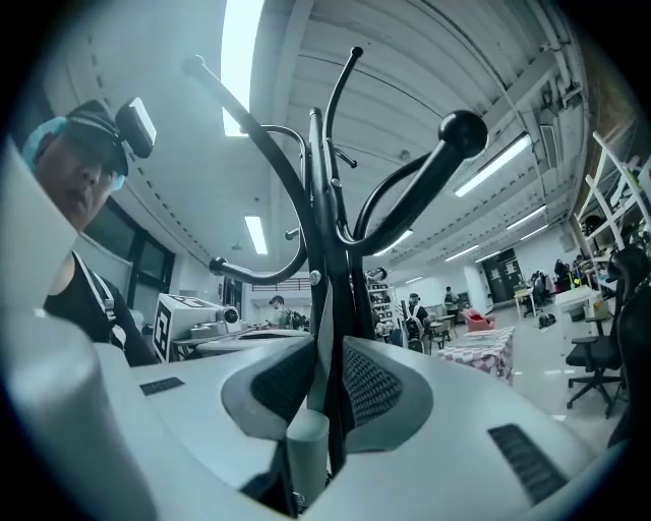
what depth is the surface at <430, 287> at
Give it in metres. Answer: 4.30 meters
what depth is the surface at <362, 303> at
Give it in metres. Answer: 0.13 meters
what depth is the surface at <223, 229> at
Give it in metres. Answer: 2.53 meters
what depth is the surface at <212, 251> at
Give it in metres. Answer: 3.31 meters
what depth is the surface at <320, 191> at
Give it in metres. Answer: 0.16 meters
